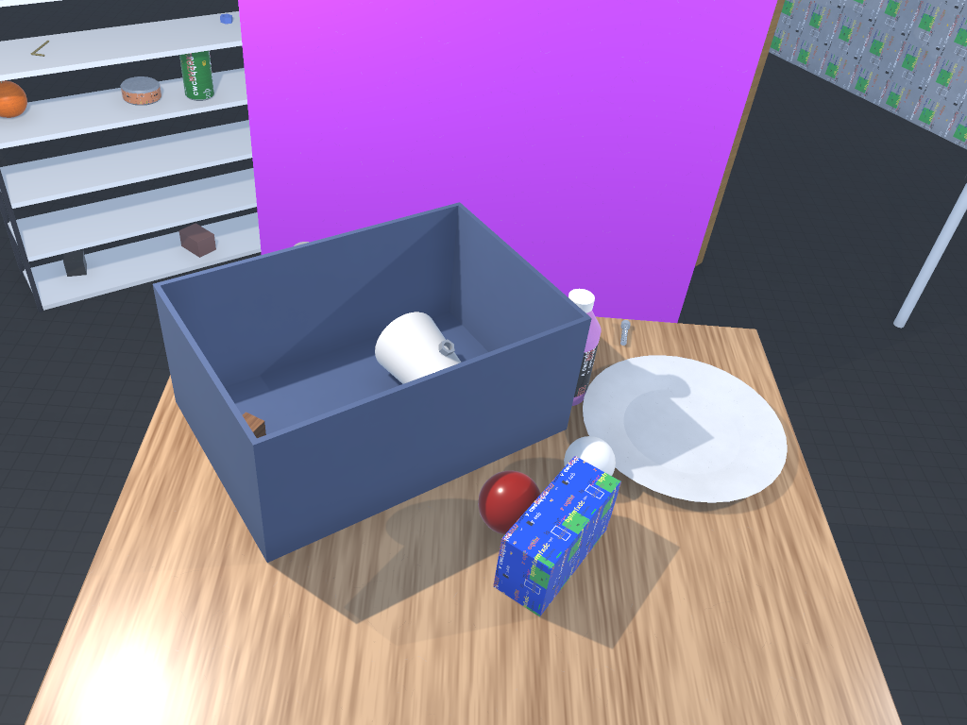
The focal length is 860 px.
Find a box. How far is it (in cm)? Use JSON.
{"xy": [555, 534], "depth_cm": 81.1}
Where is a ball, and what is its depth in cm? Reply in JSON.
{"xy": [506, 499], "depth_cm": 86.2}
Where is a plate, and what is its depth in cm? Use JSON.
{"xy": [686, 429], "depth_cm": 104.4}
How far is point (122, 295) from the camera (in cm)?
213.3
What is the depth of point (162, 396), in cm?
100.7
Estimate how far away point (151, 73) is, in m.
3.080
